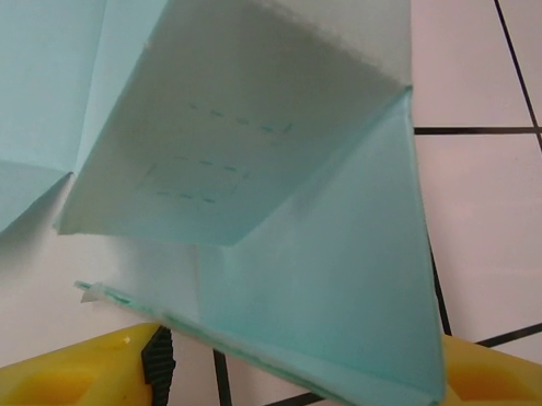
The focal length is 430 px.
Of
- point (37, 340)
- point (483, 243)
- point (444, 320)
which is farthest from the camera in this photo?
point (483, 243)

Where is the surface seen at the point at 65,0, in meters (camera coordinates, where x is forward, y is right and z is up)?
(0.151, -0.075, 0.074)

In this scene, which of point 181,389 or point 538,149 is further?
point 538,149

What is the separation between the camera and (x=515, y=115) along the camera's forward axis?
240 mm

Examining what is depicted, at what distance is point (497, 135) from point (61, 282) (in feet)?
0.713

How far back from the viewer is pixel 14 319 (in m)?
0.123

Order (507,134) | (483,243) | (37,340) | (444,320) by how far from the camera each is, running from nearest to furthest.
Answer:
(37,340) → (444,320) → (483,243) → (507,134)

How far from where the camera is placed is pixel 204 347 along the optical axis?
0.143 meters

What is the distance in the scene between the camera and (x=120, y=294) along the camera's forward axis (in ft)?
0.443

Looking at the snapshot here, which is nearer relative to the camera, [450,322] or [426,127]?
[450,322]

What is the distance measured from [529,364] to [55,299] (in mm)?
121

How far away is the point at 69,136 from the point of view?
0.147 m

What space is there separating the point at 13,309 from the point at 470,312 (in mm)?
178

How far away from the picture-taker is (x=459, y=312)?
0.191 metres

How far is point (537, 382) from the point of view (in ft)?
0.214

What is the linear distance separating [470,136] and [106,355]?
204mm

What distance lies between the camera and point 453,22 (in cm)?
23.8

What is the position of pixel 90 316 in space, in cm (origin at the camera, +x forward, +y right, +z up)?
(13.1, -5.5, -3.5)

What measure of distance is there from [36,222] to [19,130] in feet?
0.110

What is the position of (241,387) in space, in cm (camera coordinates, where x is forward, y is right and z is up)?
(14.6, -1.0, -6.2)

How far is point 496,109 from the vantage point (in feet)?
0.770

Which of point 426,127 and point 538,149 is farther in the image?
point 538,149
